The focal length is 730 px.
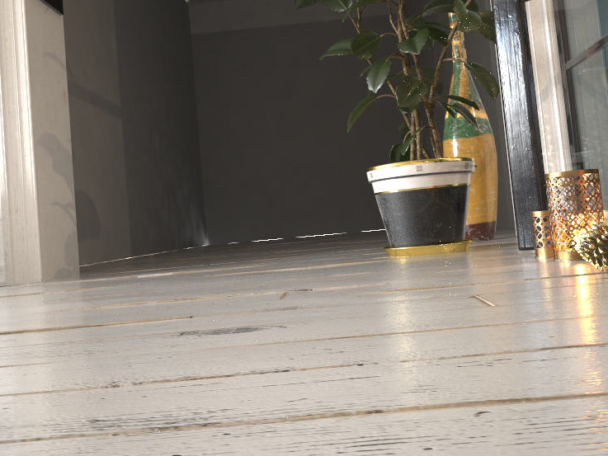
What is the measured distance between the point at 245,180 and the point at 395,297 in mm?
7822

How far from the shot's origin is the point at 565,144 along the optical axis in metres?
1.78

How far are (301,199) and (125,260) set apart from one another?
4045 mm

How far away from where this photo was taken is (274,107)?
29.1 feet

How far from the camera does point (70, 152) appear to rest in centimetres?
328

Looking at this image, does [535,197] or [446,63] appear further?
[446,63]

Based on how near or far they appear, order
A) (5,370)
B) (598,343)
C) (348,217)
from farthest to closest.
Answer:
1. (348,217)
2. (5,370)
3. (598,343)

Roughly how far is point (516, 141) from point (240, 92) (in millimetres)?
7297

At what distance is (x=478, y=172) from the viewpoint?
290cm

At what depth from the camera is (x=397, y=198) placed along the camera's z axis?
90.8 inches

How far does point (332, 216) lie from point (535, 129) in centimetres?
702

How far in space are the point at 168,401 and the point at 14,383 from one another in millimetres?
217

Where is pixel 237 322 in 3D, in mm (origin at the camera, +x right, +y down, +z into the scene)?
(-92, 128, 1014)

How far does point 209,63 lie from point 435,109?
331 centimetres

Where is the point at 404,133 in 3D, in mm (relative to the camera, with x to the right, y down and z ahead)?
(365, -344, 2627)

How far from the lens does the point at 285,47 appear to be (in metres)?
8.87

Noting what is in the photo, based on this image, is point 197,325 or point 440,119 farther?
point 440,119

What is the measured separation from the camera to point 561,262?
151 cm

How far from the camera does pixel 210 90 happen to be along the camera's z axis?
8914 mm

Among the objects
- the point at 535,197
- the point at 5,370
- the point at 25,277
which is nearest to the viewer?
the point at 5,370

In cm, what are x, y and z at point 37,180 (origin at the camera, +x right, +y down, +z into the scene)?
(-106, -19, 290)

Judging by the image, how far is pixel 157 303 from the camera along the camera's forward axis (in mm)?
1438
